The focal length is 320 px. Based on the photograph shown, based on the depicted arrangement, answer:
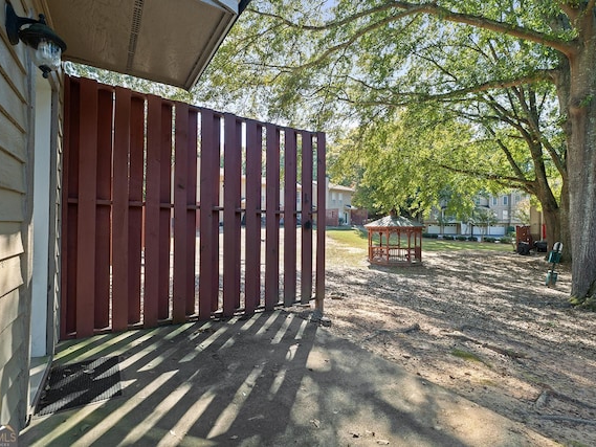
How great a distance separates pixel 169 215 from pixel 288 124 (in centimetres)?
467

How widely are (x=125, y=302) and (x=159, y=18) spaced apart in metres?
2.59

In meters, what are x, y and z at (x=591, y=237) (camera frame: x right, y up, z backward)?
(5.09, -0.24, -5.82)

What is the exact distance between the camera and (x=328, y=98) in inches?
297

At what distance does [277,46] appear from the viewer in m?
6.19

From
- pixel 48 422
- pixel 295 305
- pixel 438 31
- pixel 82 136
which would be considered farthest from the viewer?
pixel 438 31

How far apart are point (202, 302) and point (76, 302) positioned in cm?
122

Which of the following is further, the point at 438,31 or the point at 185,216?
the point at 438,31

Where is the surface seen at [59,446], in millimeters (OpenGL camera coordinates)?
(-1275, -1191, -1678)

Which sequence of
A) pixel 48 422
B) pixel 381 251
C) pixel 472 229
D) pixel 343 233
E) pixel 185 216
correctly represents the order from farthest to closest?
pixel 472 229 → pixel 343 233 → pixel 381 251 → pixel 185 216 → pixel 48 422

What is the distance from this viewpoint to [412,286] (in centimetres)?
742

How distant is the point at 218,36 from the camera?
2.79 meters

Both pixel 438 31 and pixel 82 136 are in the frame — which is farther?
pixel 438 31

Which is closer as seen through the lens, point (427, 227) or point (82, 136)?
point (82, 136)

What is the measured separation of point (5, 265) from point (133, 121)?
2.22m

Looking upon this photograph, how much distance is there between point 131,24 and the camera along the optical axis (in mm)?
2627

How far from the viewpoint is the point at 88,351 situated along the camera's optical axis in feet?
9.14

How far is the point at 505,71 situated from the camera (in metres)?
6.55

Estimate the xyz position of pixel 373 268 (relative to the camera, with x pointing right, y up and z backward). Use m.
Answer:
(2.28, -1.38, -9.95)

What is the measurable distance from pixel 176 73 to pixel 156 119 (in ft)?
2.24

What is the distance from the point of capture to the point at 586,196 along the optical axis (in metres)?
5.86

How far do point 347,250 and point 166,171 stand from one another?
11.5 meters

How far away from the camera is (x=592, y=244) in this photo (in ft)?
19.0
